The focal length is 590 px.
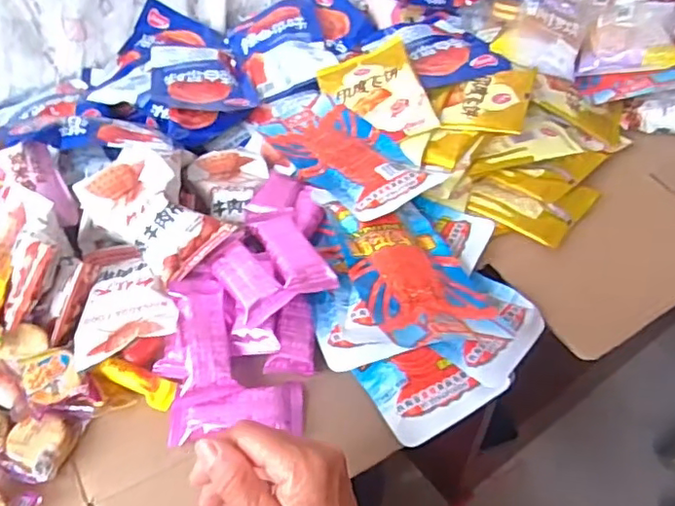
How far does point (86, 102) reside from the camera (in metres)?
0.654

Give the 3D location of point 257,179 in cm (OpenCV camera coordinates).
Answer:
(-7.8, -7.2, 57.1)

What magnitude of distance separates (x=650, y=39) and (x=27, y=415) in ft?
2.259

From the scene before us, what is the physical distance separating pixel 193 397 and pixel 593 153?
1.534 ft

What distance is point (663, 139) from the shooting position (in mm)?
678

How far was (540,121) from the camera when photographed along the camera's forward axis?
0.649m

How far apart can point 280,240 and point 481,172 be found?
23.4 centimetres

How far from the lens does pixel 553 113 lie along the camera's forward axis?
2.137 feet

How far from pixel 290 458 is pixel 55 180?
1.215 ft

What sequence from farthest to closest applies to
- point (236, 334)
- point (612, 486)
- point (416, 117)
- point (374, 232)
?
1. point (612, 486)
2. point (416, 117)
3. point (374, 232)
4. point (236, 334)

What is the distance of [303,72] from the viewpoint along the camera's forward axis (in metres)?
0.698

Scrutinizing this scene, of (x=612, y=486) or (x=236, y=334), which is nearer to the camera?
(x=236, y=334)

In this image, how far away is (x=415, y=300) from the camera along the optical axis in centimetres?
46.1

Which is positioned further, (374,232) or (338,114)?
(338,114)

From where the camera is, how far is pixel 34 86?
72.7 cm

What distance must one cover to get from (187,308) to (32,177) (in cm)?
21.2

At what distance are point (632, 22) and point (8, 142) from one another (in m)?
0.658

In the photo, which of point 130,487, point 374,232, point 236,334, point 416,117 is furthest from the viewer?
point 416,117

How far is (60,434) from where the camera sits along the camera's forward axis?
407 millimetres

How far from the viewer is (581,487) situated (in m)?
0.904

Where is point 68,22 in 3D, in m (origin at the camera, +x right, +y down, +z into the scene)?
(-0.334, -0.287, 0.711)

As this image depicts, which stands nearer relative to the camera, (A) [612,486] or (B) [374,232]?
(B) [374,232]

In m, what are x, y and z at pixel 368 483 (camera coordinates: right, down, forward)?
(0.046, 0.345, 0.890)
